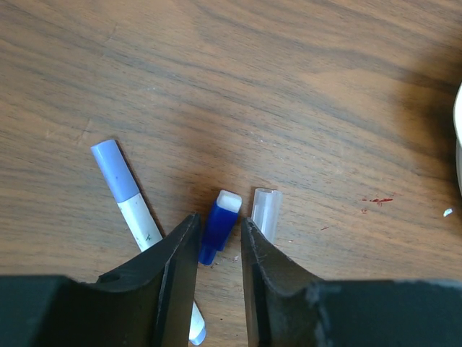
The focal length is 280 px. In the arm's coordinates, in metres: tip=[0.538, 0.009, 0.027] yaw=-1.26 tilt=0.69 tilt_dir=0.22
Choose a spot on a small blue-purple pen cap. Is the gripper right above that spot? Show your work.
Small blue-purple pen cap: at (224, 215)
Where the gripper would land: (220, 222)
Offset right in the image ≈ 0.002 m
Offset up in the image ≈ 0.005 m
Image right, in the arm's axes = (cos(yaw), sin(yaw)) = (cos(-1.26), sin(-1.26)) = (0.306, -0.952)
Image up, in the arm's axes = (-sin(yaw), cos(yaw)) = (0.952, 0.306)
Move = offset right × image right + offset up × image up = 0.002 × (0.306, -0.952) + 0.005 × (0.952, 0.306) = (0.005, 0.000) m
New position = tip + move = (0.538, 0.009) + (0.005, 0.000) = (0.543, 0.009) m
Length of the move = √(0.005² + 0.000²) = 0.005 m
Lined up (within 0.02 m)? 0.005 < 0.02, so yes
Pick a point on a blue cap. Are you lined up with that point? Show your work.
Blue cap: at (106, 152)
Where the gripper would land: (220, 222)
Offset right in the image ≈ -0.055 m
Offset up in the image ≈ 0.037 m
Image right, in the arm's axes = (cos(yaw), sin(yaw)) = (cos(-1.26), sin(-1.26)) = (0.306, -0.952)
Image up, in the arm's axes = (-sin(yaw), cos(yaw)) = (0.952, 0.306)
Move = offset right × image right + offset up × image up = -0.055 × (0.306, -0.952) + 0.037 × (0.952, 0.306) = (0.018, 0.064) m
New position = tip + move = (0.538, 0.009) + (0.018, 0.064) = (0.556, 0.073) m
Length of the move = √(0.018² + 0.064²) = 0.066 m
Lined up (within 0.02 m)? 0.066 ≥ 0.02, so no
